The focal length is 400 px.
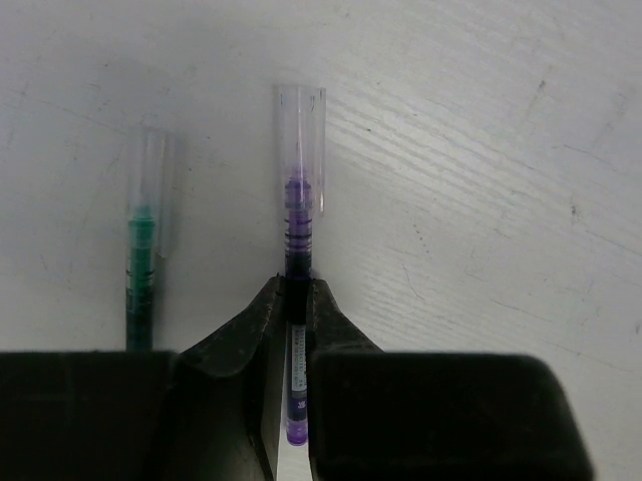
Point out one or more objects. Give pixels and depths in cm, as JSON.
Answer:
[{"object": "purple pen", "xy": [298, 226], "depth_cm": 13.8}]

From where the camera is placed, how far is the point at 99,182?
0.438 ft

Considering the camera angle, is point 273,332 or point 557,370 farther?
point 557,370

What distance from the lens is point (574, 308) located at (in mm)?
161

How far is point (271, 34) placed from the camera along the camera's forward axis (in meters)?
0.123

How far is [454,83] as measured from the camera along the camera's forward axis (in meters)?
0.131

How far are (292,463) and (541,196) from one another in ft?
0.506

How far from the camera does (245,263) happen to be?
146 millimetres

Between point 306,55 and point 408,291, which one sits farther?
point 408,291

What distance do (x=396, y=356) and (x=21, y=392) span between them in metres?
0.032

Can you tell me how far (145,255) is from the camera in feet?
0.449

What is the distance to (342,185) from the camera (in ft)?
0.456

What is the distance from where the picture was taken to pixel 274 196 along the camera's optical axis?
13.9 centimetres

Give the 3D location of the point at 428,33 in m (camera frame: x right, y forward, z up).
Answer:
(0.037, 0.126, 0.068)

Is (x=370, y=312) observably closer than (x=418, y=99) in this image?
No

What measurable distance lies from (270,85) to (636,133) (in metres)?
0.132

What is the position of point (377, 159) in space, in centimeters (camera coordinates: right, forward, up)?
(2.2, 13.7, 2.9)

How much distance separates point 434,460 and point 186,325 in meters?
0.137
